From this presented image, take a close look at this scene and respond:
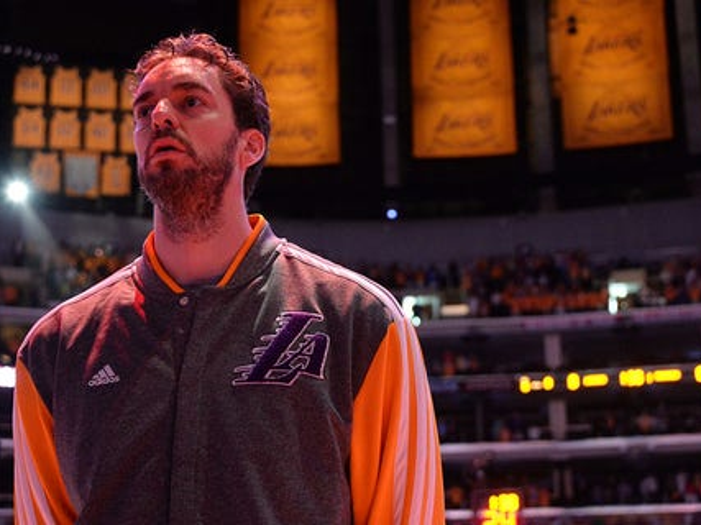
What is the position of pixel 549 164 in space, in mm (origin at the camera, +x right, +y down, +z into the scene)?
(6507, -3201, 36793)

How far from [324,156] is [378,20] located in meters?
6.50

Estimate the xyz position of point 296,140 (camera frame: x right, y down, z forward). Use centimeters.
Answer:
(-161, -363, 3313)

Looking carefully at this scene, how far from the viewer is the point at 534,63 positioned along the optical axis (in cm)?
3622

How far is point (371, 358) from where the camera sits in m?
2.63

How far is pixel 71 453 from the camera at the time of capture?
101 inches

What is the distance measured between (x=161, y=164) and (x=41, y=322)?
557mm

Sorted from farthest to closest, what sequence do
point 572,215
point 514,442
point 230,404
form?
1. point 572,215
2. point 514,442
3. point 230,404

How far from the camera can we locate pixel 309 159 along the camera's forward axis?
109 ft

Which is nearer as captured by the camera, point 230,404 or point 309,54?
point 230,404

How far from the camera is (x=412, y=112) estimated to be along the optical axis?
3345 centimetres

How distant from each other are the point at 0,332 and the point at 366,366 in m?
30.7

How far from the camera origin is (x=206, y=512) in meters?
2.41

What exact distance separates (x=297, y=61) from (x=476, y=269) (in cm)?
847

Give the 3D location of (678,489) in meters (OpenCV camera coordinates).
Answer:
(8.59, 5.95, 29.46)

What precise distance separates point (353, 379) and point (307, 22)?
31758 mm

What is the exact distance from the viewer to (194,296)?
8.76 feet

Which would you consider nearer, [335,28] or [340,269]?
[340,269]

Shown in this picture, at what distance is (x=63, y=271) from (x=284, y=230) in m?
8.32

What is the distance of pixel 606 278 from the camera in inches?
1298

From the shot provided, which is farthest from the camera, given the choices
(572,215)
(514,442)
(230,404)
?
(572,215)

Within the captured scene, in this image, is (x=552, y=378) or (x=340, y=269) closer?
(x=340, y=269)

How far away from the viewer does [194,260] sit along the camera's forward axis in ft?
9.15
